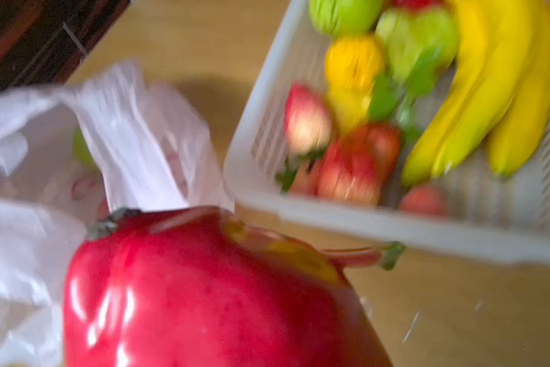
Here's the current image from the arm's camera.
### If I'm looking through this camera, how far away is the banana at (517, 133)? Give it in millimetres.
270 mm

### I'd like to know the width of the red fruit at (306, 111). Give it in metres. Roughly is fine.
0.04 m

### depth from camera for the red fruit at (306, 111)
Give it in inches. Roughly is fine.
12 in

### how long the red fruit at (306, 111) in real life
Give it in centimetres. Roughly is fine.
6 cm

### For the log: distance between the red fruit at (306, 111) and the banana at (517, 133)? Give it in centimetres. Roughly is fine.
17 cm

